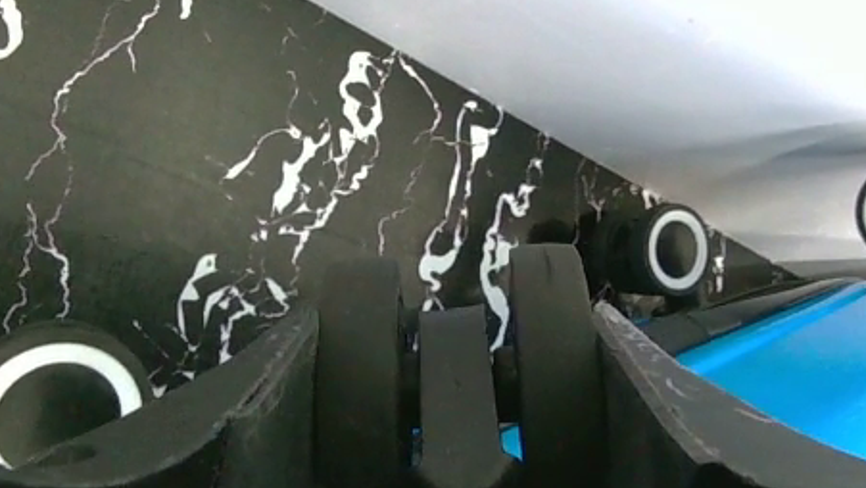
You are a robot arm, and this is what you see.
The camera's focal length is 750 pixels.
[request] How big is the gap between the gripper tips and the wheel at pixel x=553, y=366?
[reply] 1.3 in
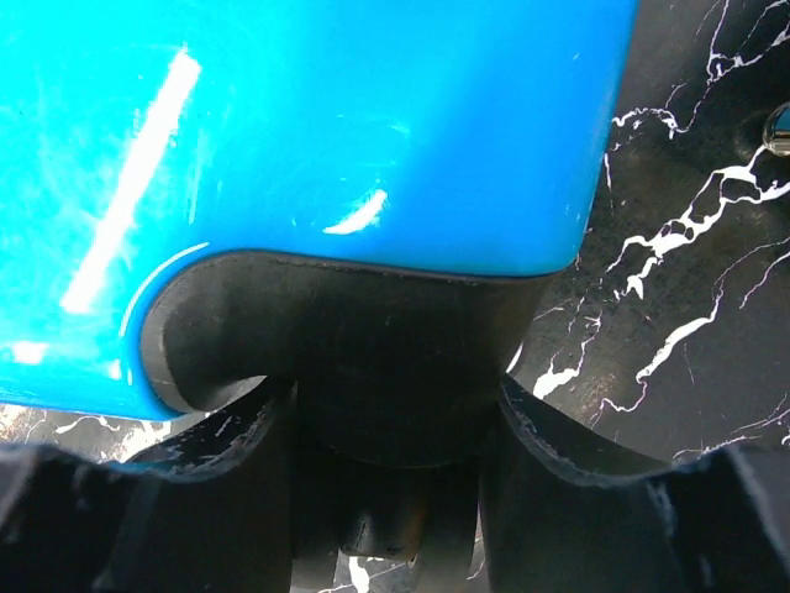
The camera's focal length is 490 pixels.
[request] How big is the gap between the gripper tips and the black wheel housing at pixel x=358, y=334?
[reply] 1.8 in
